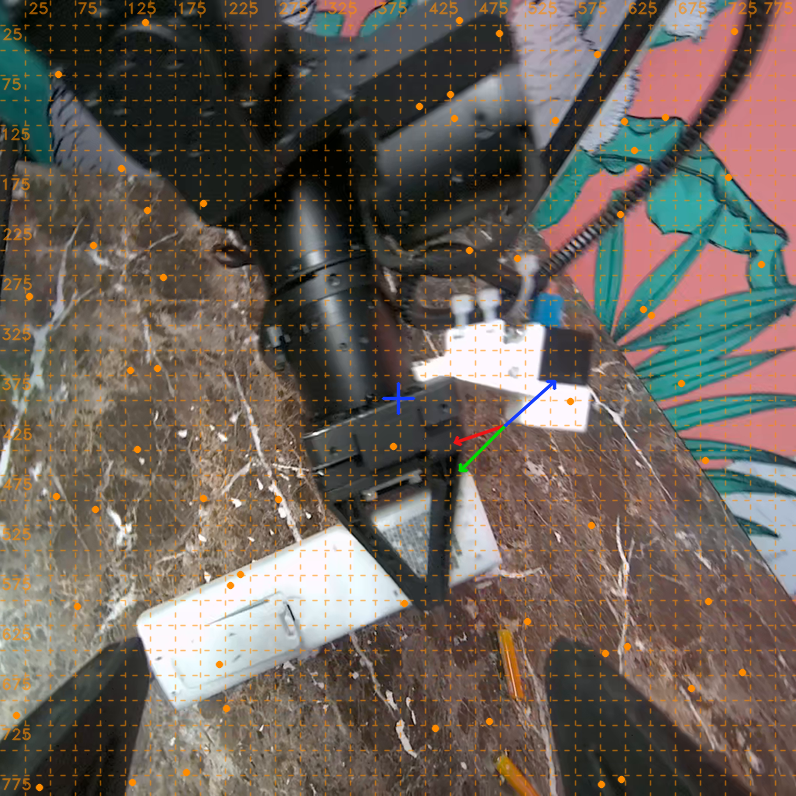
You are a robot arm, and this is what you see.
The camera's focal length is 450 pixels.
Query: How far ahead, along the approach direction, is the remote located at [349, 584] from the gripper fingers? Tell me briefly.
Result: About 99 millimetres.
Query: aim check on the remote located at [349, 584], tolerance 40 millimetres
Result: no
